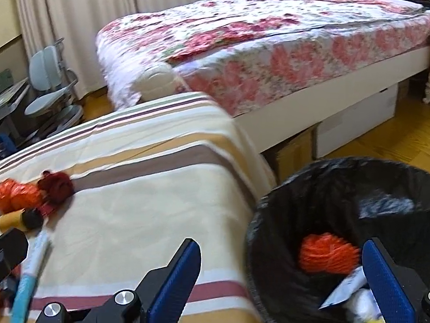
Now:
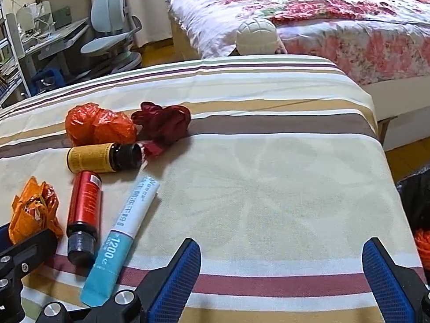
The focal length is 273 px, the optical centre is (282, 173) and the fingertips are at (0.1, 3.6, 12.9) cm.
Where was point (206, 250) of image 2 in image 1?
[73, 280]
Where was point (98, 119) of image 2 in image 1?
[12, 192]
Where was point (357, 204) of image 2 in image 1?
[177, 230]
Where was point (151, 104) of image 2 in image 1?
[48, 172]
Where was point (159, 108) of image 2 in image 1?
[50, 175]
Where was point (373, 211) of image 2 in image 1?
[191, 234]
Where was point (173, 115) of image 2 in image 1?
[55, 181]
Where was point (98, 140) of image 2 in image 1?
[15, 208]
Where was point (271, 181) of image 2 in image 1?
[117, 221]
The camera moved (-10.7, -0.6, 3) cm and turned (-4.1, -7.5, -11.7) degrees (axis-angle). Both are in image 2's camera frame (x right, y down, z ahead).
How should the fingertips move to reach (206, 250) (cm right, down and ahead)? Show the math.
In image 1: (73, 280)
Lens distortion: too large to triangulate
Depth by eye ≈ 14.6 cm
Right of the camera ≈ -4.3 cm
Down from the camera ≈ 4.3 cm
From the fingertips = (right, down, depth) - fingertips = (-4.3, 4.3, 14.6) - (0.1, 3.6, 12.9) = (-4.4, 0.7, 1.7) cm
Between the fingers? maybe
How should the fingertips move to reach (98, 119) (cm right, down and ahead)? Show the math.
In image 1: (12, 192)
Lens distortion: too large to triangulate
Depth by eye ≈ 18.8 cm
Right of the camera ≈ -15.5 cm
Down from the camera ≈ -4.6 cm
From the fingertips = (right, down, depth) - fingertips = (-15.5, -4.6, 18.8) - (0.1, 3.6, 12.9) = (-15.6, -8.2, 5.9) cm
Between the fingers? no
